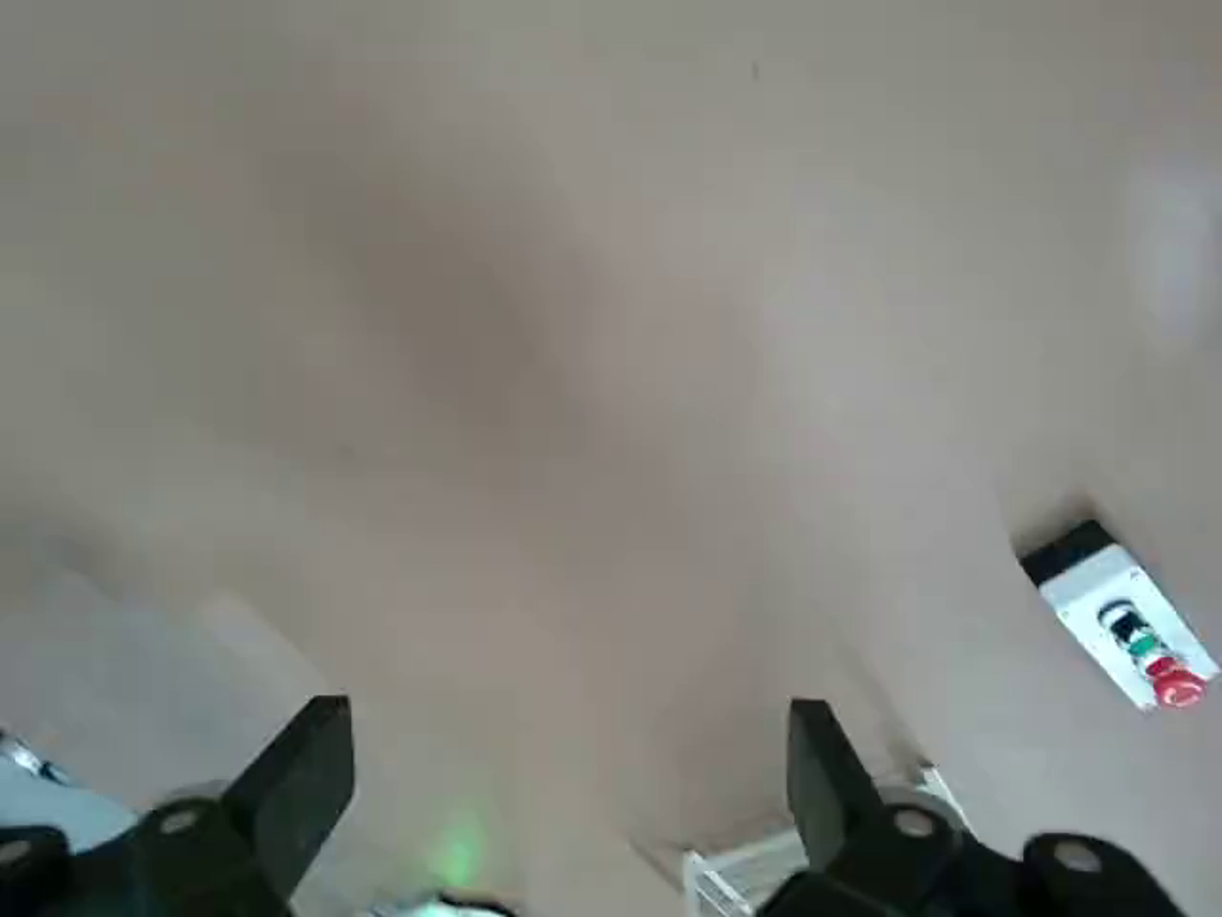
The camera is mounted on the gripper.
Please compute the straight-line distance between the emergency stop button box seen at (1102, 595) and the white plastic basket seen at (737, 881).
Best guess: 550 millimeters.
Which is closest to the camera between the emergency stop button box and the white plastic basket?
The emergency stop button box, I think.
